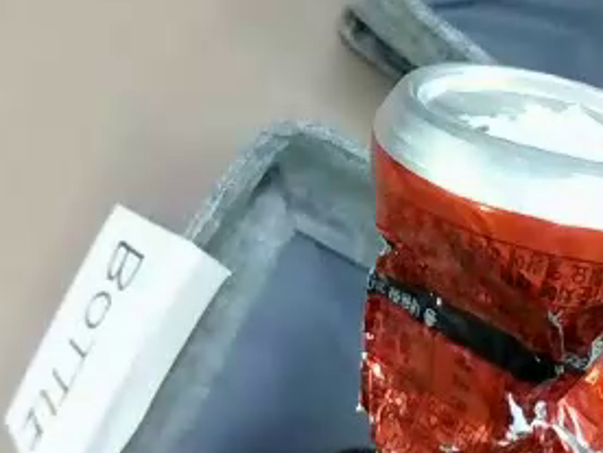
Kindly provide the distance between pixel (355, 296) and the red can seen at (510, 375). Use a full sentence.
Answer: The distance of pixel (355, 296) from the red can seen at (510, 375) is about 0.315 metres.
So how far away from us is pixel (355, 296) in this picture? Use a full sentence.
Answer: The image puts pixel (355, 296) at a depth of 0.426 metres.
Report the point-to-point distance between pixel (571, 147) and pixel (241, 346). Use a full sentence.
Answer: The segment joining pixel (571, 147) and pixel (241, 346) has a length of 0.326 metres.
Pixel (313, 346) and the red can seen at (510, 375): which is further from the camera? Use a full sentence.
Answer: From the camera's viewpoint, the farther of pixel (313, 346) and the red can seen at (510, 375) is pixel (313, 346).
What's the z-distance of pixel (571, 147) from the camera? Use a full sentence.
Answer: The camera depth at pixel (571, 147) is 0.108 metres.
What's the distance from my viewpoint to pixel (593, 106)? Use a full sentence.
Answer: The distance between the camera and pixel (593, 106) comes out to 0.114 metres.
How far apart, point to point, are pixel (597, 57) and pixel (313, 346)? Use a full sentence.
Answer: The straight-line distance between pixel (597, 57) and pixel (313, 346) is 0.244 metres.
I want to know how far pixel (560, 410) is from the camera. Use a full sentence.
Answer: The depth of pixel (560, 410) is 0.113 metres.
